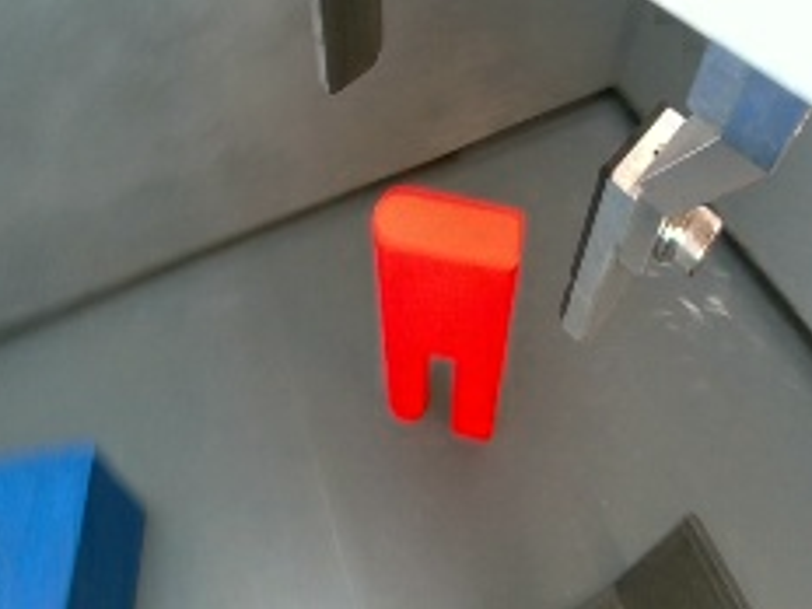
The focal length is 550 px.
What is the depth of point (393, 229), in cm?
19.2
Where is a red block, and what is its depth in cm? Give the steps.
Location: (446, 264)
Edges: (381, 302), (509, 323)
Size in pixels = √((509 − 381)² + (323 − 302)²) = 130 px
Physical size ≈ 4.9 cm
Distance from the camera = focal length × physical size ÷ size in pixels = 550 × 4.9 ÷ 130 = 20.7 cm
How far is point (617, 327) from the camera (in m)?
0.294
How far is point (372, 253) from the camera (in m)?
0.318
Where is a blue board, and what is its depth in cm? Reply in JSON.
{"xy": [61, 540], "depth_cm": 19.3}
